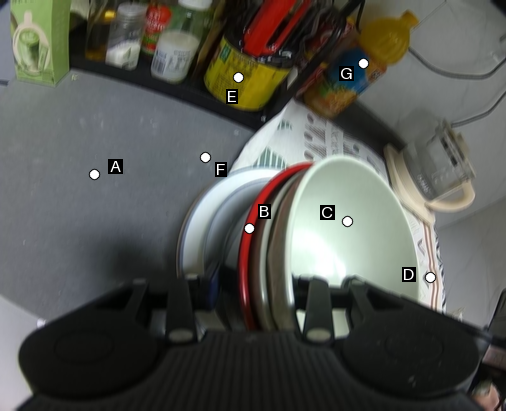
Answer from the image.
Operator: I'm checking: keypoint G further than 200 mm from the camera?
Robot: yes
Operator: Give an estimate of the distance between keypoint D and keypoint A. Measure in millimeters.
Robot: 680
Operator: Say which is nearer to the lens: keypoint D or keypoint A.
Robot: keypoint A
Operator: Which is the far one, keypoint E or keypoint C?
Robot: keypoint E
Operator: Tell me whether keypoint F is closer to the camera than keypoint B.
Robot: no
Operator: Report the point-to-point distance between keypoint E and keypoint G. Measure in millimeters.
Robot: 229
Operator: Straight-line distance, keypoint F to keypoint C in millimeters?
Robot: 177
